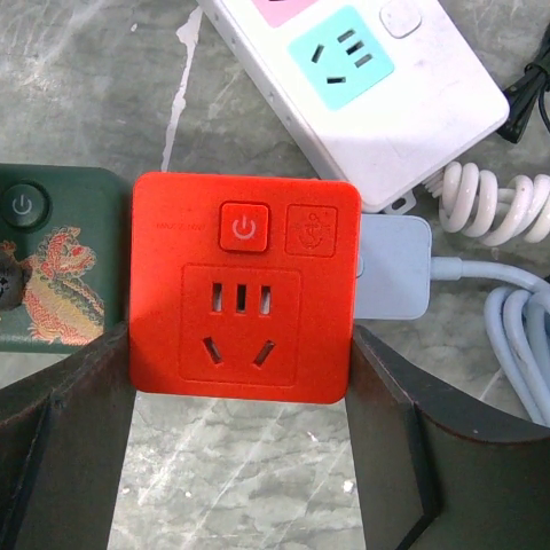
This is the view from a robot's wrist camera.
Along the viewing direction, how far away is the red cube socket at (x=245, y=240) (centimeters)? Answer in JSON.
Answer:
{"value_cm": 12.7}
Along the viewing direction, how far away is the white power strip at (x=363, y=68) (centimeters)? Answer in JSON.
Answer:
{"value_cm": 20.5}
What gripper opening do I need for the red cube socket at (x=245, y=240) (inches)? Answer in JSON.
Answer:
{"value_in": 2.3}
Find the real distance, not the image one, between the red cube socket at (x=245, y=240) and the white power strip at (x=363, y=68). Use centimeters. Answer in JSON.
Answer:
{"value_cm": 11.8}
